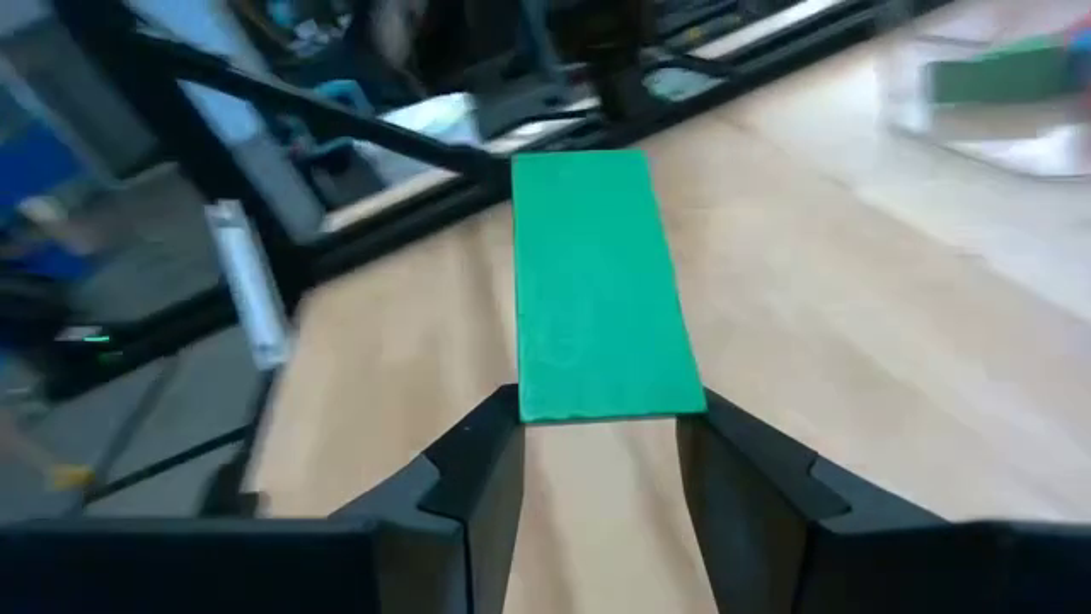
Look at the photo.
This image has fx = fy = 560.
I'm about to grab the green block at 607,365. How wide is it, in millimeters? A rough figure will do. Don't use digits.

Twenty-nine millimetres

